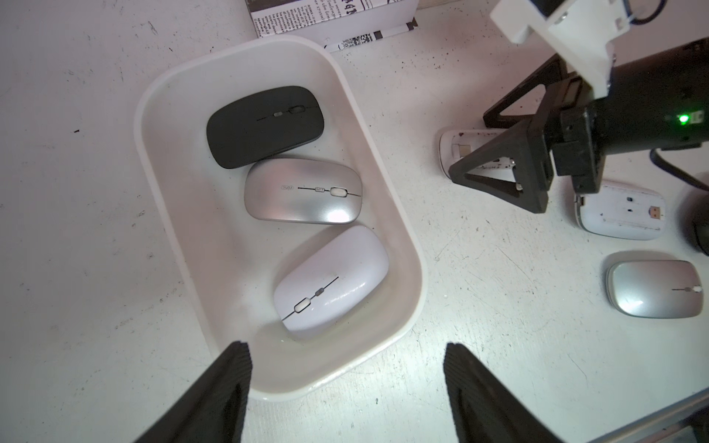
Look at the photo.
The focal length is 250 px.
- If your eyes travel down the frame, which of the black mouse @ 274,120 or the silver mouse @ 296,189 is the final one they meet?
- the silver mouse
- Does dragging the white storage box @ 237,253 rightward take it away from the middle of the image?
- no
